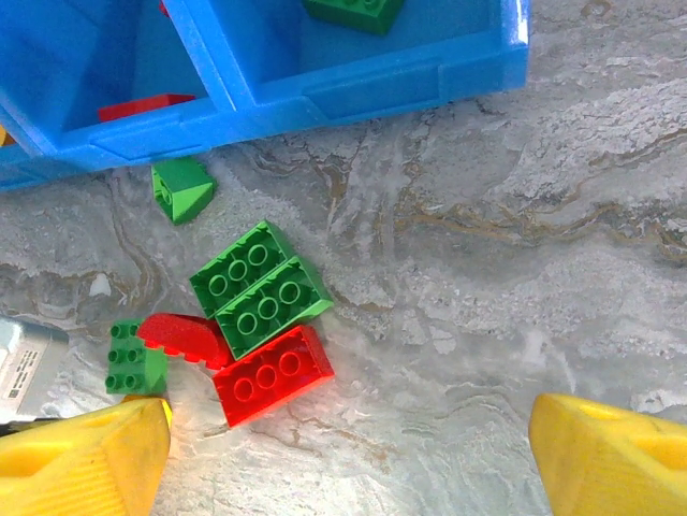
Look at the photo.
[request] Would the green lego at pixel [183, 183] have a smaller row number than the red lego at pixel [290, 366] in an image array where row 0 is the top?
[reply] yes
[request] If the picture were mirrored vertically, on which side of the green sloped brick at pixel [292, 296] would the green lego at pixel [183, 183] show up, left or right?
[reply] left
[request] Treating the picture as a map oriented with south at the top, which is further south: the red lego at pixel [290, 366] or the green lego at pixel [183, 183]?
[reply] the green lego
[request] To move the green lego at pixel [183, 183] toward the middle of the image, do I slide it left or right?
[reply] right
